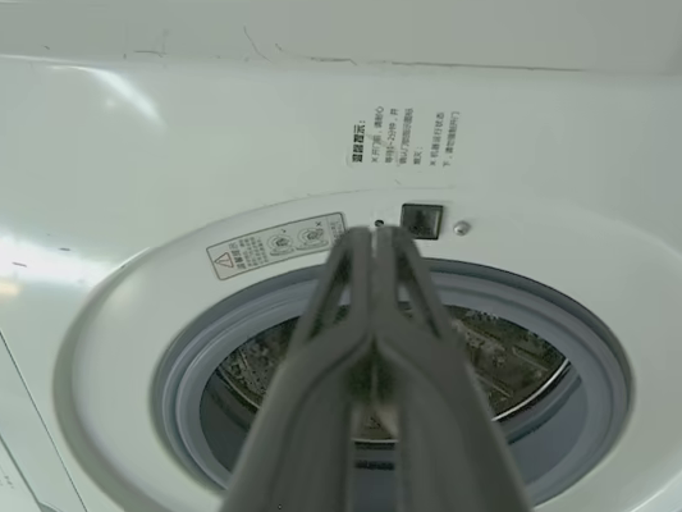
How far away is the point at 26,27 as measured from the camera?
27.6 centimetres

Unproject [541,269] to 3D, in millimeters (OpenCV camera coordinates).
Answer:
(117, 7, 366)

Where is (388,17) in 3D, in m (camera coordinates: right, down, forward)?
(0.023, -0.116, 0.297)

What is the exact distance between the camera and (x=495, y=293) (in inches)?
14.77

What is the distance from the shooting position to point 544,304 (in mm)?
381

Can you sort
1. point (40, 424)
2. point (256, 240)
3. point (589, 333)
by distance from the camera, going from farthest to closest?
point (40, 424), point (589, 333), point (256, 240)

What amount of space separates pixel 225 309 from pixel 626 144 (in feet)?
0.805

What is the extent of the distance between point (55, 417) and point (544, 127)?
1.228 feet

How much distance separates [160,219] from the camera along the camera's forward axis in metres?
0.319

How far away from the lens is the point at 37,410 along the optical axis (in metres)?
0.445

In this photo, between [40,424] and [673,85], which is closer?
[673,85]

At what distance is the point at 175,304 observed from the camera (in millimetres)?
391

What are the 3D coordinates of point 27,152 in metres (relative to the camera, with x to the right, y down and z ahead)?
(-0.146, -0.048, 0.296)

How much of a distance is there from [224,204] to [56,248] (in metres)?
0.097

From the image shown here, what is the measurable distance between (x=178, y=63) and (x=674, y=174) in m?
0.234

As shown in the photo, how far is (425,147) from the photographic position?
28.6 cm

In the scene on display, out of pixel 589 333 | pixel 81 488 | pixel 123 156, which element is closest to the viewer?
pixel 123 156

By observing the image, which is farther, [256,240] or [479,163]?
[256,240]

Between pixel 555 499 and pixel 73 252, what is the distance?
445 millimetres

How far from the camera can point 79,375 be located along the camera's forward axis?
17.07 inches

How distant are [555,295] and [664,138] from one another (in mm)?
127

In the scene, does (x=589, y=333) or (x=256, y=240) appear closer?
(x=256, y=240)

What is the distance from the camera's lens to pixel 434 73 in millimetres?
263
